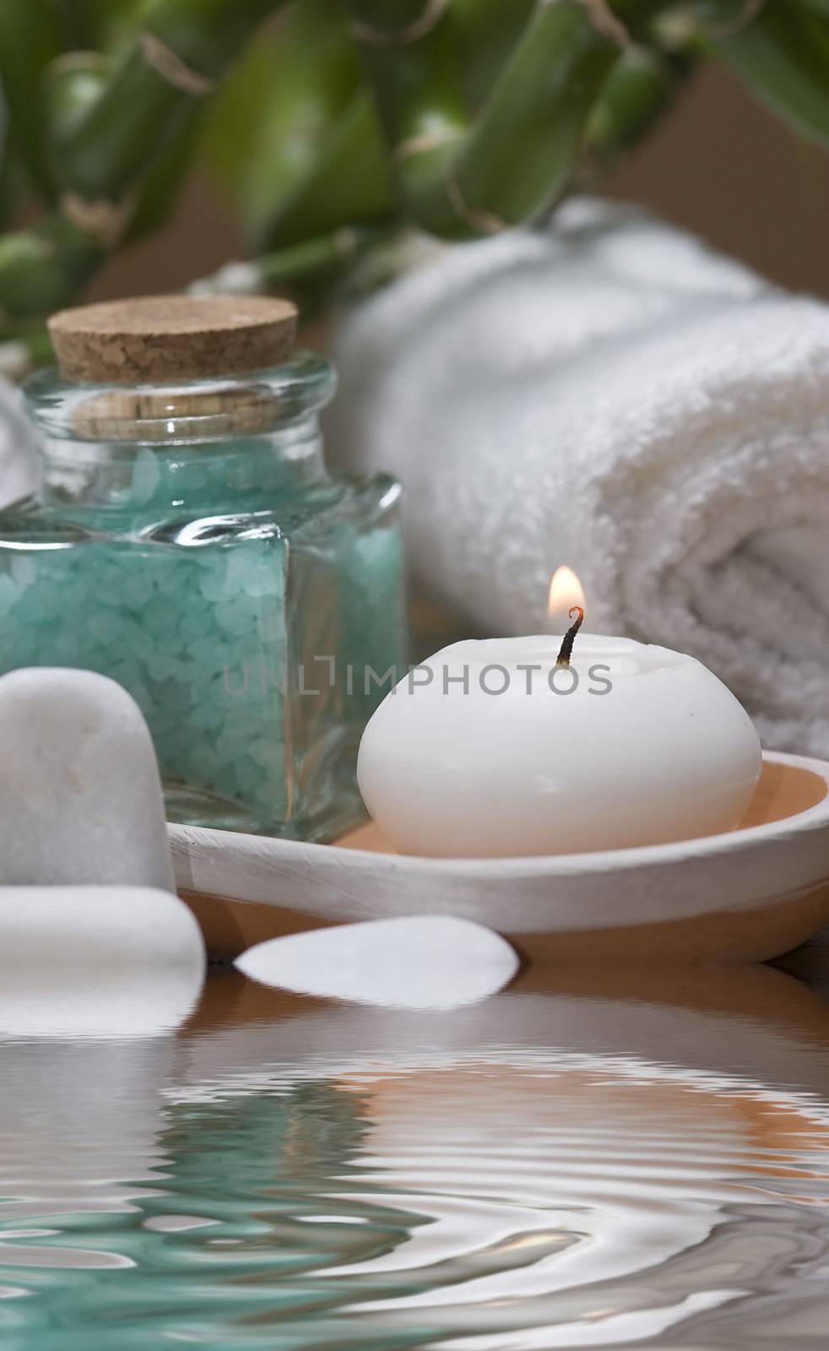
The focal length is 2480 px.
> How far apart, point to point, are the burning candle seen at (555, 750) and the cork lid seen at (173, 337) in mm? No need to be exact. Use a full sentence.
A string stretched from the burning candle seen at (555, 750) to the cork lid seen at (173, 337) would measure 81 mm.
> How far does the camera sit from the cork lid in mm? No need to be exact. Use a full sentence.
The distance from the camera to the cork lid comes out to 328 mm.
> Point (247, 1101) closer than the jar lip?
yes
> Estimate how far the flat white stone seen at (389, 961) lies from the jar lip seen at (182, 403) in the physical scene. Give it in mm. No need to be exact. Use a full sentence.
The vector from the jar lip seen at (182, 403) to the flat white stone seen at (389, 961) has a length of 84 mm.
